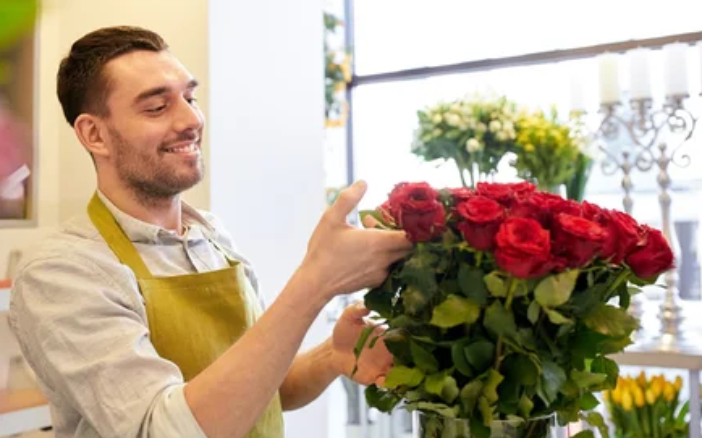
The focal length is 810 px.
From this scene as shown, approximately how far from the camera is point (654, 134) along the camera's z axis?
349 cm

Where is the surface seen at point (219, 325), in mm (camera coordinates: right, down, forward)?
(-259, 210, 1589)

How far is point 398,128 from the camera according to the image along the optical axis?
4.65 m

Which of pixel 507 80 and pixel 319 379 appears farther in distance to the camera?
pixel 507 80

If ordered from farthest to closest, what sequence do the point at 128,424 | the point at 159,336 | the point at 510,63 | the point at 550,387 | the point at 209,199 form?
the point at 510,63 → the point at 209,199 → the point at 159,336 → the point at 128,424 → the point at 550,387

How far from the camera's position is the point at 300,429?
2.86 meters

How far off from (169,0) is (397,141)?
2.24 m

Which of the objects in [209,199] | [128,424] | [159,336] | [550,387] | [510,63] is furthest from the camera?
[510,63]

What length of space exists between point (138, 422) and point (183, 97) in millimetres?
696

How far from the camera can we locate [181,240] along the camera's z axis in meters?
1.67

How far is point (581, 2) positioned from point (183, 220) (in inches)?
113

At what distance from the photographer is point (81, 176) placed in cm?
282

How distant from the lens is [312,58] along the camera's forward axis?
9.91ft

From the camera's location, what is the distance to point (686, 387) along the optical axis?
364 centimetres

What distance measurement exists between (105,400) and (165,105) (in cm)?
62

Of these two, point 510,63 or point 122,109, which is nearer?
point 122,109

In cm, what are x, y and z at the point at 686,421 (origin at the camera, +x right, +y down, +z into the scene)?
(121, 73, 303)

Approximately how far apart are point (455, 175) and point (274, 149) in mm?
1501

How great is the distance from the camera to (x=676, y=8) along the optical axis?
3776mm

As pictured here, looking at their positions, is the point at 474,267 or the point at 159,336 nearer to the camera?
the point at 474,267

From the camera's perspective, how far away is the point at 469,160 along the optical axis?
3.37 m

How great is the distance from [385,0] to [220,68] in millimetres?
2269

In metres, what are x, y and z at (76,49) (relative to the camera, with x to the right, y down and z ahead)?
(-0.58, -0.36, 1.67)
